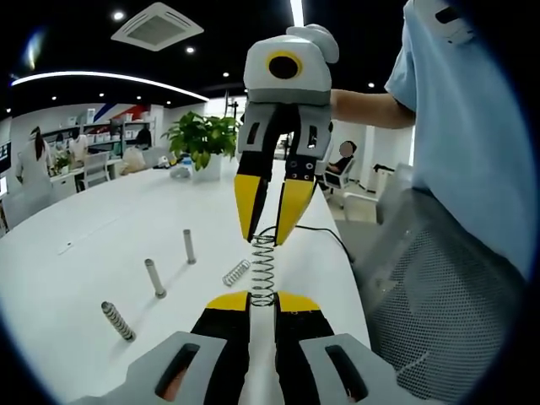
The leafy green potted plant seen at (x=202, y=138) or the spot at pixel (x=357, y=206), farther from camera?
the spot at pixel (x=357, y=206)

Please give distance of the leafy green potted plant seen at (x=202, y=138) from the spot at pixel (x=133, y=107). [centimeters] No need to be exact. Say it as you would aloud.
six hundred thirteen centimetres

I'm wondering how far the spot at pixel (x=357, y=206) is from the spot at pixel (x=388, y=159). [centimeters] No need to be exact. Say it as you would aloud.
two hundred seventeen centimetres

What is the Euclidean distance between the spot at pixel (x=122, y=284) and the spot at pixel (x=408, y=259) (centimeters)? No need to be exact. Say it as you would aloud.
forty-two centimetres

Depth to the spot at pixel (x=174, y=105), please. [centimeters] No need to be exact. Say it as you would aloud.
five hundred thirty-four centimetres

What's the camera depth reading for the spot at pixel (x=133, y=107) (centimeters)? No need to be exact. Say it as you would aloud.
three hundred ninety-eight centimetres

